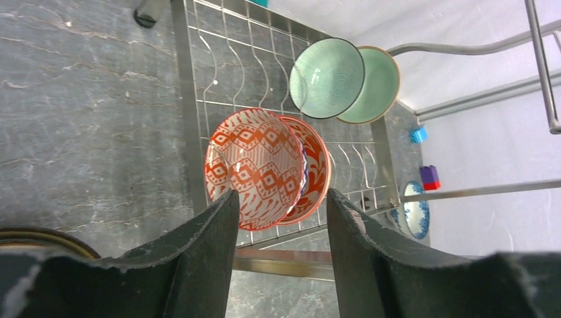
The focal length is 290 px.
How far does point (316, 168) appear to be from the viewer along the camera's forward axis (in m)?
0.29

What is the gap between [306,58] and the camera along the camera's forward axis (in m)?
0.43

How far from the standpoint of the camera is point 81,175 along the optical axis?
10.54 inches

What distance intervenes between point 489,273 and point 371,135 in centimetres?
62.3

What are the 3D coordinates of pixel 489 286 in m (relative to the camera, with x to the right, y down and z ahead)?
(0.025, 0.015, 0.034)

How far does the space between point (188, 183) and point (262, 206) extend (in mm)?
104

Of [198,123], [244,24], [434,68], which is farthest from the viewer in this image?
[434,68]

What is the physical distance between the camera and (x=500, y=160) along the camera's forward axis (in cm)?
68.6

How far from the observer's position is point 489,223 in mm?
675

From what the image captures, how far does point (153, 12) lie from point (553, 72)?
2.614 feet

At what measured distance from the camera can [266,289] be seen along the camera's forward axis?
0.38 m

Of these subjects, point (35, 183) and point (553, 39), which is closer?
point (35, 183)

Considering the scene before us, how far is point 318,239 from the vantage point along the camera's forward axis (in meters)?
0.46

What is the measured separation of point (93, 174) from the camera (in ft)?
0.90

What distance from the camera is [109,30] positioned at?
12.05 inches

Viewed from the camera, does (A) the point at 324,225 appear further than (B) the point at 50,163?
Yes

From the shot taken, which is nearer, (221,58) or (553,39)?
(221,58)

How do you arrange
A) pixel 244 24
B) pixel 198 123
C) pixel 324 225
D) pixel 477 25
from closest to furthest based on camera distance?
pixel 198 123, pixel 244 24, pixel 324 225, pixel 477 25

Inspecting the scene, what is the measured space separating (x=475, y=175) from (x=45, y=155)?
32.88 inches

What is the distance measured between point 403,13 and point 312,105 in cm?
24.5

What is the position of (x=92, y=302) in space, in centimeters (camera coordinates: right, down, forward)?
(-2.6, 2.0, 4.1)

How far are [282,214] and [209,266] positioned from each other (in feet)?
0.58

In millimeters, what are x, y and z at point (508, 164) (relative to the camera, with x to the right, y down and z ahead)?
(539, 13, 671)
